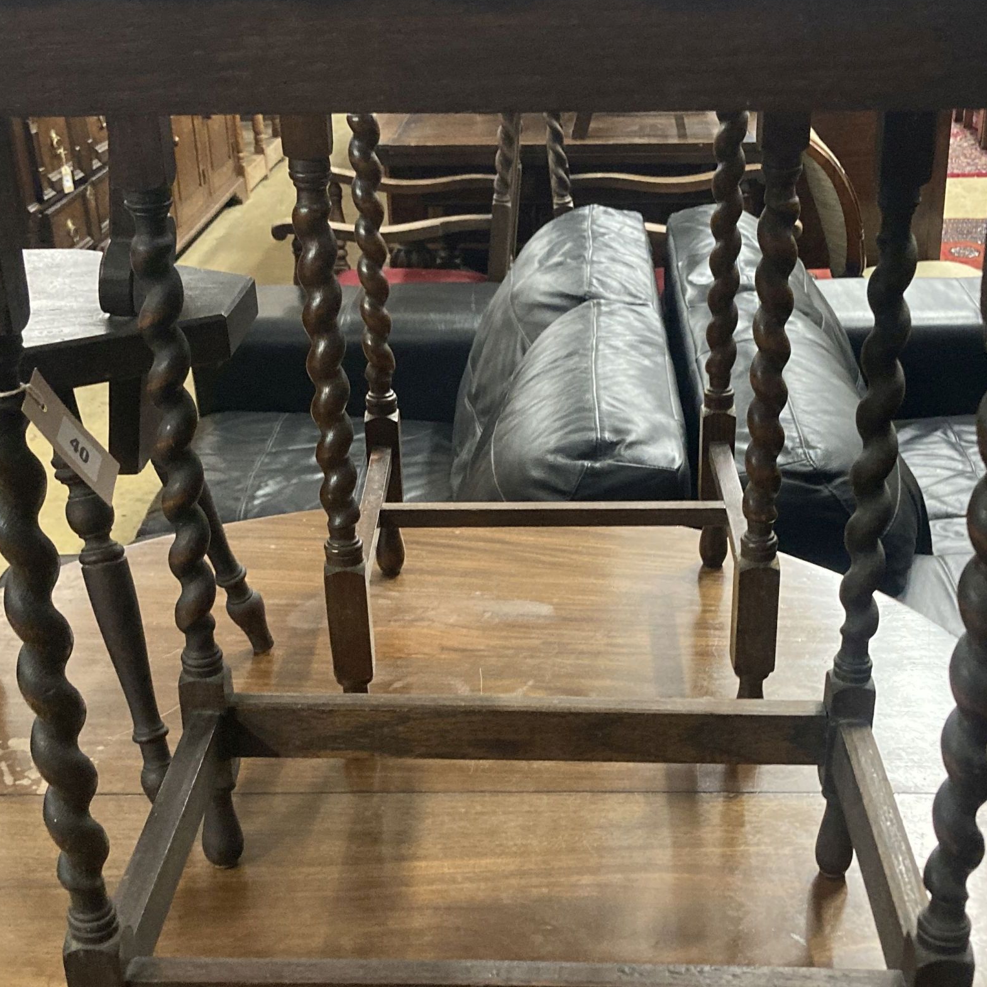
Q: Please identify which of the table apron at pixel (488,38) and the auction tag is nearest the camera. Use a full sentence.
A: Comparing the table apron at pixel (488,38) with the auction tag, the nearer to the camera is the table apron.
